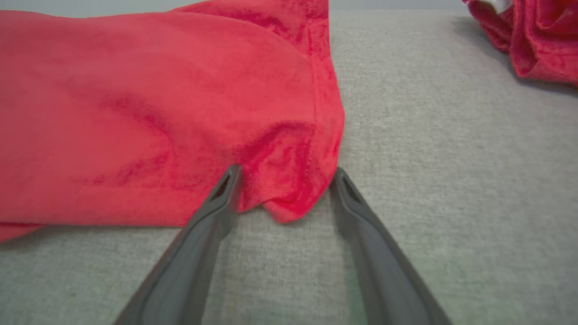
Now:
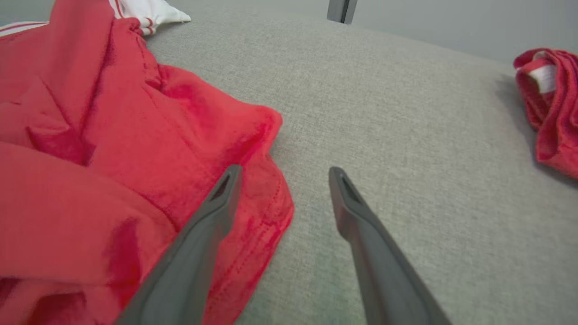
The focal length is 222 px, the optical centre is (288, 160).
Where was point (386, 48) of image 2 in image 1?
[334, 18]
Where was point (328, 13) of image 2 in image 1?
hidden
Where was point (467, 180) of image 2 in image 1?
[458, 112]
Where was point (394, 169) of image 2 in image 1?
[378, 122]
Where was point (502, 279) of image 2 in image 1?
[535, 203]
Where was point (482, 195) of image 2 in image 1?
[479, 123]
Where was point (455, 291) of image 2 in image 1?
[491, 231]
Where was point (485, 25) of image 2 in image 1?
out of view
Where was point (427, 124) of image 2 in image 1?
[397, 72]
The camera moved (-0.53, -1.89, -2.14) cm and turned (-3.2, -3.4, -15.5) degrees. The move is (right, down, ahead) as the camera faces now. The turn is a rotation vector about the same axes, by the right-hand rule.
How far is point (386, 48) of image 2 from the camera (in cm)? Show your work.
In image 1: (334, 18)
Lens distortion: small
Without the rotation = (334, 18) rotated by (3.2, 3.4, 15.5) degrees = (390, 18)
Parallax in y = 18 − 48 = -30 px
Pixels from centre = 18 − 160 = -142 px
Depth = (focal length × move down − pixels from centre × move ahead) ÷ parallax = (222 × (-1.89) − (-142) × (-2.14)) ÷ (-30) = (-419.58 − 303.88) ÷ (-30) = -723.46 ÷ (-30) = 24.1 cm
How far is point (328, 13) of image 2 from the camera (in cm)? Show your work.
In image 1: hidden, so can't triangulate
Estimated depth ≈ 52.9 cm
